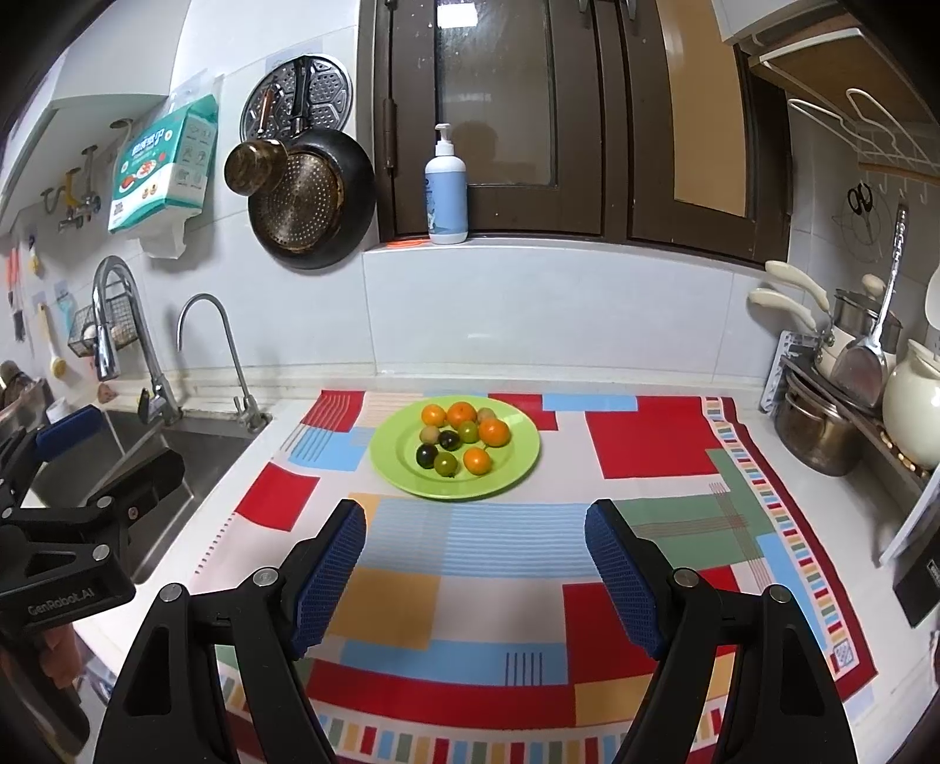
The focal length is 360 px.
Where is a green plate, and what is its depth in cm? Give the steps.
Location: (393, 446)
Endpoints: (369, 448), (539, 448)
Size in the image = 539 − 369 = 170 px
Physical size ≈ 21.7 cm
Depth = focal length × physical size ÷ size in the image = 360 × 21.7 ÷ 170 = 46.0 cm
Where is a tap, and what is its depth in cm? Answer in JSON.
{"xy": [164, 404], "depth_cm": 55.0}
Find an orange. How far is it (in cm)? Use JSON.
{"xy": [494, 431], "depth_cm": 45.7}
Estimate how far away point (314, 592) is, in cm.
7.3
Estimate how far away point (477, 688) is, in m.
0.212
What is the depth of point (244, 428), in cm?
55.8
